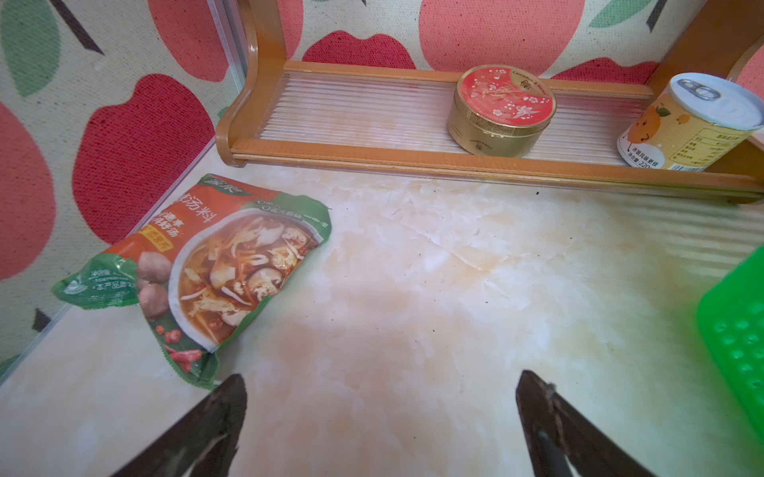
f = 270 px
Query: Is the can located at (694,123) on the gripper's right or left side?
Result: The can located at (694,123) is positioned to the gripper's right.
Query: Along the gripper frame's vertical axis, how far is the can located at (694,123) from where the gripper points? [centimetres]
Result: The up/down move of the end effector in its own frame that lines it up with the can located at (694,123) is 6 cm up.
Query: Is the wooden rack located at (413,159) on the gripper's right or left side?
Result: The wooden rack located at (413,159) is positioned to the gripper's right.
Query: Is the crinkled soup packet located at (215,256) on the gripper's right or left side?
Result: The crinkled soup packet located at (215,256) is positioned to the gripper's left.
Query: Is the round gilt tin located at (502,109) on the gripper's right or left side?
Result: The round gilt tin located at (502,109) is positioned to the gripper's right.
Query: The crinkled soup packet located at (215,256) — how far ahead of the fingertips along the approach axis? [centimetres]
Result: The axial distance from the jaws to the crinkled soup packet located at (215,256) is 9 cm.
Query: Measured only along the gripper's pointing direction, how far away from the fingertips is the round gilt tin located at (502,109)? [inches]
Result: In the pointing direction, the distance still to close between the jaws and the round gilt tin located at (502,109) is 9 in.
